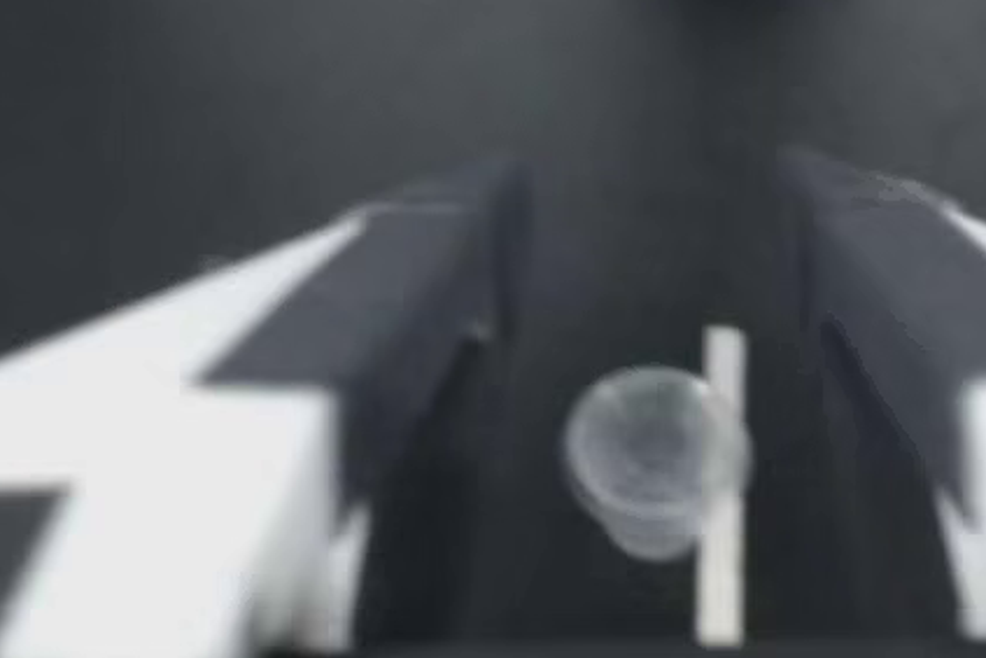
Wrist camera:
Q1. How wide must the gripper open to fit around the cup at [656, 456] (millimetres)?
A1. About 43 millimetres, judging by the image.

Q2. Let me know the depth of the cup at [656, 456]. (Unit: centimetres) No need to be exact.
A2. Roughly 37 centimetres from the viewpoint.

